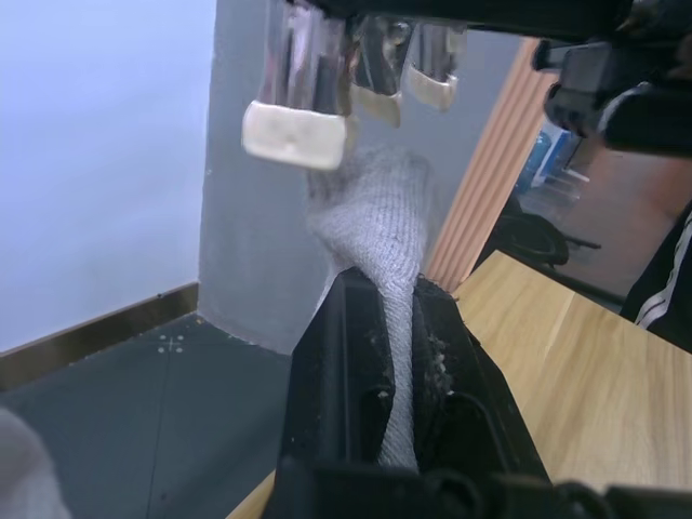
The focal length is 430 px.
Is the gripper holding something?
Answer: Yes, it is holding a piece of knitted fabric.
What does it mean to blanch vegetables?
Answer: Boil them briefly, then cool them quickly.
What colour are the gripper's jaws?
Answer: The gripper's jaws are black.
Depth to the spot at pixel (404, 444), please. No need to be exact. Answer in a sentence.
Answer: The depth is 0.07 m.
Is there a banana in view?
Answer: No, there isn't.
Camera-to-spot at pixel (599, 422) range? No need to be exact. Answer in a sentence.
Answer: The camera is 0.30 m from the spot at pixel (599, 422).
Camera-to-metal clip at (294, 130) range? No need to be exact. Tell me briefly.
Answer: Approximately 0.10 m.
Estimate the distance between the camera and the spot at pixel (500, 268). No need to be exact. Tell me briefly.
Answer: Close to 0.43 m.
